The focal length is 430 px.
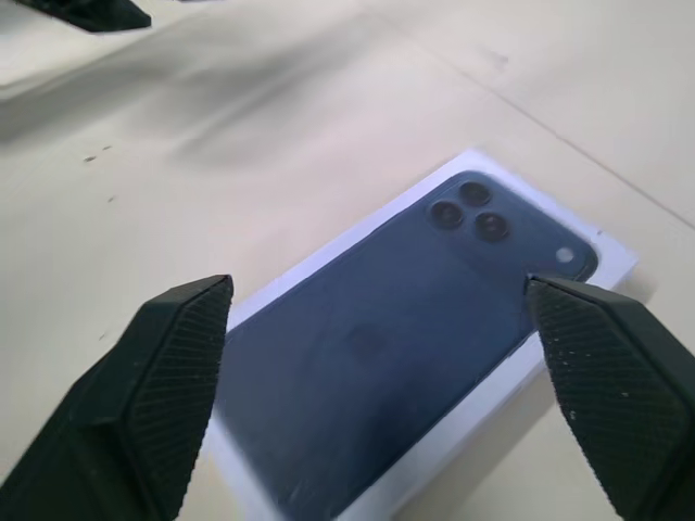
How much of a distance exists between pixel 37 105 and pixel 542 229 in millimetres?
360

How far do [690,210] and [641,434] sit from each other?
0.206 meters

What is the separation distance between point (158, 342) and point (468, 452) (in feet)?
0.401

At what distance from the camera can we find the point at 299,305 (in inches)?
7.17

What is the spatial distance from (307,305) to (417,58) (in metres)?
0.231

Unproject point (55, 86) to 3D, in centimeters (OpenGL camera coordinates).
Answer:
(-22.5, 13.7, -33.3)

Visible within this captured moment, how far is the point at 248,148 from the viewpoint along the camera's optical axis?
274mm

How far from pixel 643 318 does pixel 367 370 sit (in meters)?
0.104

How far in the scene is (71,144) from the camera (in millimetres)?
292

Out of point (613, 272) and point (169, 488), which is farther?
point (613, 272)

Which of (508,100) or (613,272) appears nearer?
(613,272)

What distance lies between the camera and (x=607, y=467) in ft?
0.237

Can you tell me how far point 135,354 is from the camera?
0.064 m

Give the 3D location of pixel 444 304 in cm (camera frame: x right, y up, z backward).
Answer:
(4.2, -1.8, -17.6)

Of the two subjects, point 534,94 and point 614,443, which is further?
point 534,94

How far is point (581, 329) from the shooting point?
0.080 m

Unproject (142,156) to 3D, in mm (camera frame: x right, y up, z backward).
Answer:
(-130, 68, -278)

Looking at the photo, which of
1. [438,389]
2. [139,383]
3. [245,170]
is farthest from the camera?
[245,170]

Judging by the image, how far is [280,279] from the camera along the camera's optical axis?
0.628 ft

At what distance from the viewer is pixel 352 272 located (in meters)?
0.190

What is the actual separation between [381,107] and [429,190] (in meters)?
0.099

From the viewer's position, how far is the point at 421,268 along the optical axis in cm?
18.8

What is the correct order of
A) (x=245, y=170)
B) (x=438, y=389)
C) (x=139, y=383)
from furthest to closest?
(x=245, y=170) → (x=438, y=389) → (x=139, y=383)
